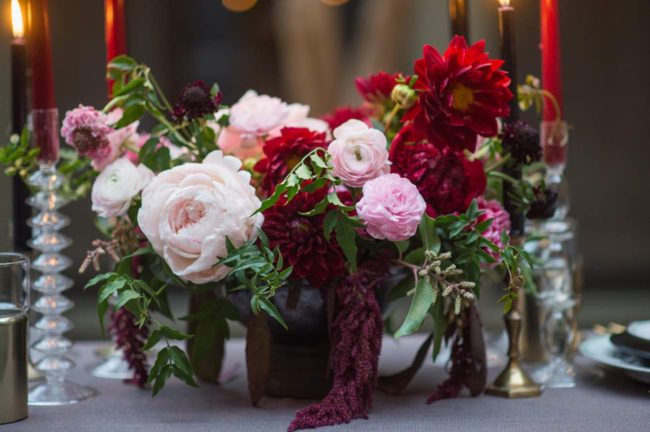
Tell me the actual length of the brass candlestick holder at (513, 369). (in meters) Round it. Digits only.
0.12
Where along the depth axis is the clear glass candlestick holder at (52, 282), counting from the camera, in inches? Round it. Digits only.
50
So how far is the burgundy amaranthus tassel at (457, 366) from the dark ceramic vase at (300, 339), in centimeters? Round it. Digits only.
15
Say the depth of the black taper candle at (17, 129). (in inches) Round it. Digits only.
51
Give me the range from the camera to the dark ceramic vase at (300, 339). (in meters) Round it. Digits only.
1.23
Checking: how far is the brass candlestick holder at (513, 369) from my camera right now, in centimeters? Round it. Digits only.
123
